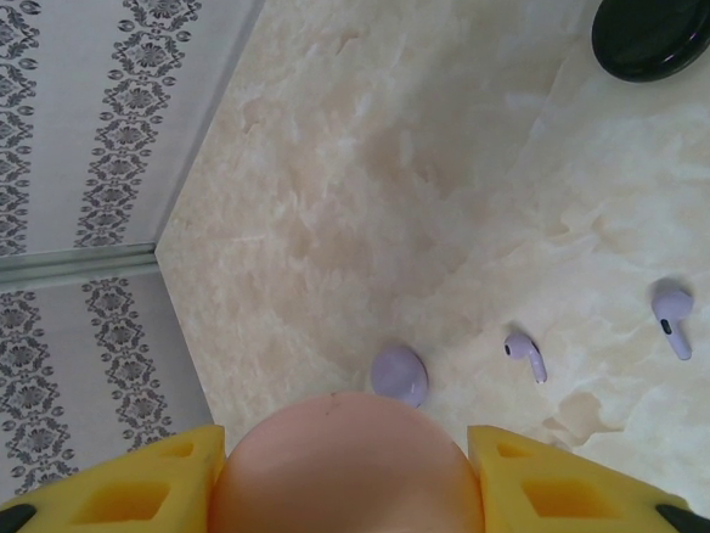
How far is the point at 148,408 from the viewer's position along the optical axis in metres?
0.703

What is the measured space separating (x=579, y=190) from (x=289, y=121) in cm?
27.2

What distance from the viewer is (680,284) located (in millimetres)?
227

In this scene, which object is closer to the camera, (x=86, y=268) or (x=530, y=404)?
(x=530, y=404)

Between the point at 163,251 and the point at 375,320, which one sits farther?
the point at 163,251

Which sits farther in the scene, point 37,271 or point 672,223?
point 37,271

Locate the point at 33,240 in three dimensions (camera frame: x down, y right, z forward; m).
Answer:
(-0.037, -0.458, 0.664)

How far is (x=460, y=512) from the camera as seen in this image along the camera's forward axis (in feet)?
0.242

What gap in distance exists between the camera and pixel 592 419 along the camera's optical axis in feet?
0.875

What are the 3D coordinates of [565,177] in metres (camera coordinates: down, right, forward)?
(-0.048, 0.114, 0.261)

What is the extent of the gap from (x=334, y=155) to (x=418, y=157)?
91 mm

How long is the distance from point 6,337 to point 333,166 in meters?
0.558

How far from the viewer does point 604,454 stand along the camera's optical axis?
26.4cm

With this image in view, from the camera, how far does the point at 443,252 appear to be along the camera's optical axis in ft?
1.080

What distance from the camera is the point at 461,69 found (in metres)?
0.299

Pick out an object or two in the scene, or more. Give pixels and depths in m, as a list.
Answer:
- pale pink charging case (347,486): 0.073 m
- marble table (356,194): 0.386 m
- closed black round case (660,23): 0.204 m

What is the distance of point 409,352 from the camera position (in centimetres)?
35.8

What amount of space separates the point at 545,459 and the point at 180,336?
78.1 centimetres
